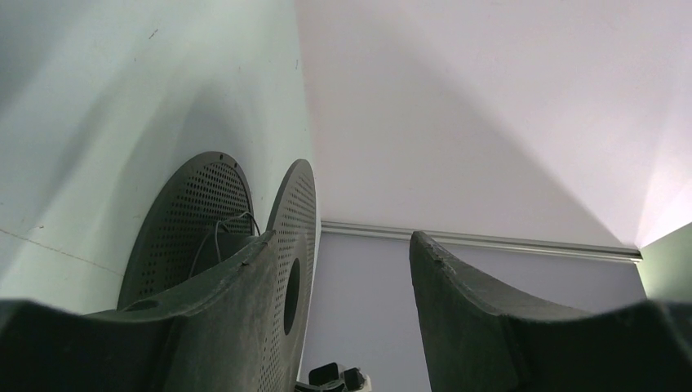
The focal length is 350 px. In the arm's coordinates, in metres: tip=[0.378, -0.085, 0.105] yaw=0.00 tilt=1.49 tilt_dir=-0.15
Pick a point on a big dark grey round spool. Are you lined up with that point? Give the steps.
Big dark grey round spool: pixel (202, 196)
Where the gripper would land if lowered vertically: (111, 223)
Offset right in the picture: about 0.051 m
Offset up in the picture: about -0.059 m (measured parallel to the ground, though from here the point appears above the landing spot)
Picture right, in the arm's axes = (cos(yaw), sin(yaw)) = (cos(0.00), sin(0.00)) = (1.000, 0.000)
Picture up, in the arm's axes = (-sin(yaw), cos(yaw)) = (0.000, 1.000)
Move = offset right * picture right + offset up * picture up = 0.051 * (1.000, 0.000) + (-0.059) * (0.000, 1.000) = (0.051, -0.059) m
New position = tip + move = (0.378, -0.085) + (0.051, -0.059) = (0.429, -0.144) m
Length of the move = sqrt(0.051^2 + (-0.059)^2) = 0.078 m
Lined up (within 0.02 m)? 0.078 >= 0.02, so no
